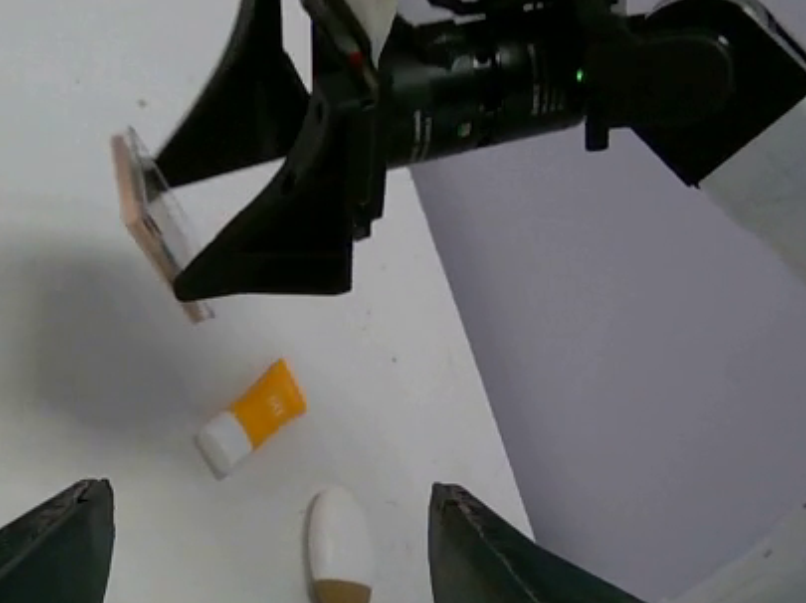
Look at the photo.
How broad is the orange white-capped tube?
0.033 metres
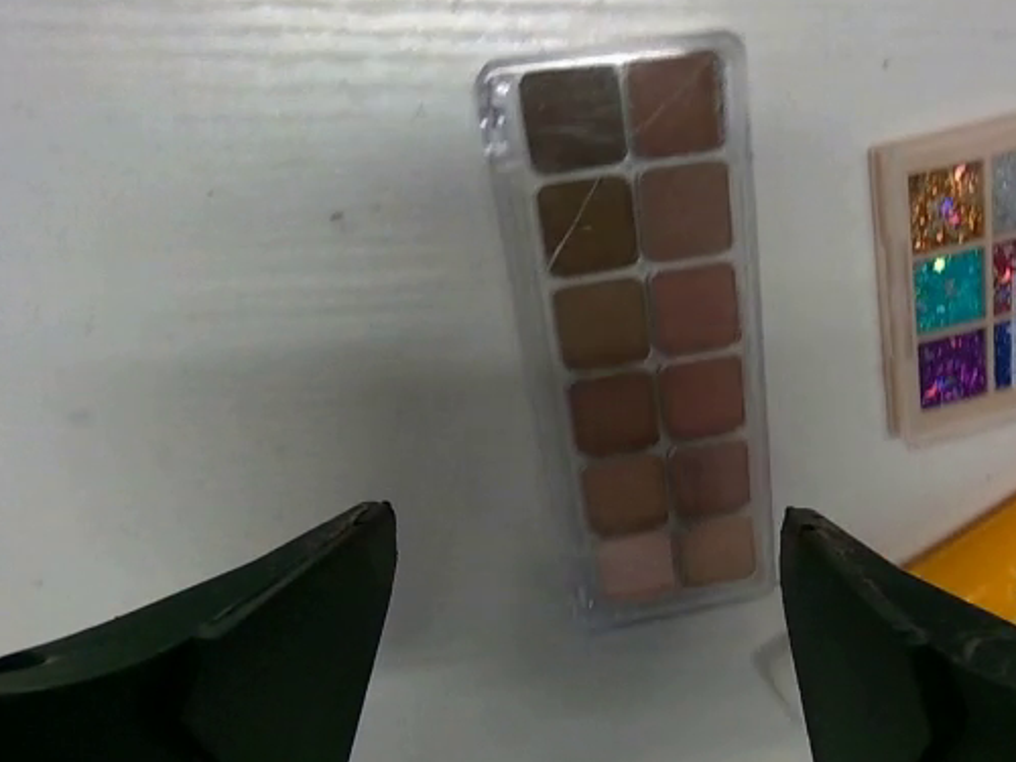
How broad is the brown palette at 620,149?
0.047 metres
